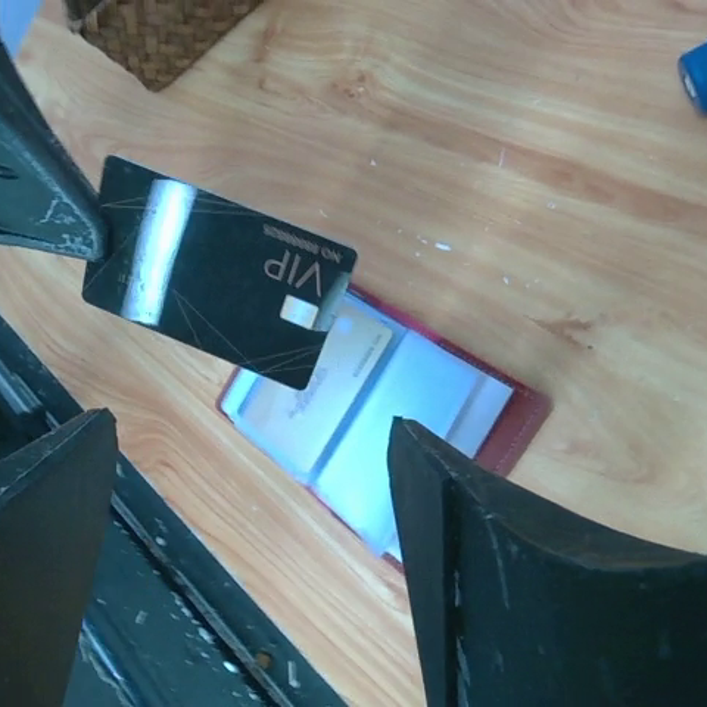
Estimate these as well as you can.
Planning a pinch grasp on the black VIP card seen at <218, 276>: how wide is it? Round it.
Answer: 2 inches
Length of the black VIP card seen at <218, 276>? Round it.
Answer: 3 inches
